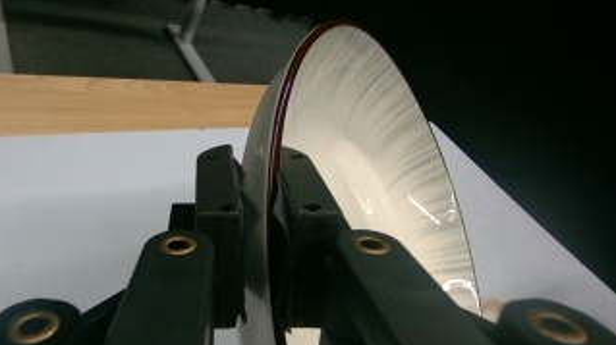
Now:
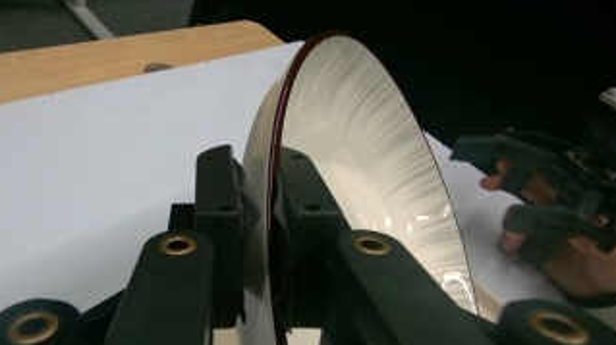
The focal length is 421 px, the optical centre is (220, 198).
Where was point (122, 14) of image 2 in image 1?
[222, 57]
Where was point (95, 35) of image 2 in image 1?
[195, 73]
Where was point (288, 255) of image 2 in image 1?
on the gripper
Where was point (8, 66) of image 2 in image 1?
[160, 94]
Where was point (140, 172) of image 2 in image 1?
hidden
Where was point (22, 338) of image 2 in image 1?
on the gripper
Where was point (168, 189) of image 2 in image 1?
hidden
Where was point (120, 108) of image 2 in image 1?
hidden
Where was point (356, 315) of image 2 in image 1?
on the gripper
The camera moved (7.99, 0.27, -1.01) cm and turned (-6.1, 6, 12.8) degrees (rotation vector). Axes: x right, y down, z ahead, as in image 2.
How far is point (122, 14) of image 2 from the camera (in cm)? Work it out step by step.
Same point in image 1: (222, 57)
Lens distortion: small
Corrected for the turn = (222, 57) rotated by (6.1, -6, -12.8) degrees = (139, 12)
Parallax in x = 139 - 122 = 17 px
Pixels from centre = 139 - 220 = -81 px
Depth = (focal length * move right - pixels from centre * move ahead) / parallax = (421 * 7.99 - (-81) * (-1.01)) / 17 = (3363.79 - 81.81) / 17 = 3281.98 / 17 = 193.1 cm
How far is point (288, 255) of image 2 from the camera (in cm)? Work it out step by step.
Same point in image 1: it moves with the camera, so can't triangulate
Estimated depth ≈ 8.6 cm
